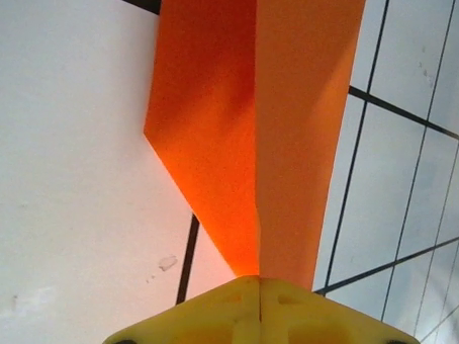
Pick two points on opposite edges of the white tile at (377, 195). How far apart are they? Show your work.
Actual size: about 9.4 cm
Opposite edges: (360, 271), (396, 115)
Apparent size = sqrt((396 - 360)^2 + (271 - 115)^2) = 160 px
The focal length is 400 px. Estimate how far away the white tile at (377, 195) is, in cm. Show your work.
Distance = focal length * actual size / apparent size = 400 * 9.4 / 160 = 23.5 cm
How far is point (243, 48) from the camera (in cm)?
11.6
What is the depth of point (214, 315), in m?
0.07
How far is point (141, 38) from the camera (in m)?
0.10
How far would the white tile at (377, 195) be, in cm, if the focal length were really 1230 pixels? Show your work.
Distance = focal length * actual size / apparent size = 1230 * 9.4 / 160 = 72.3 cm
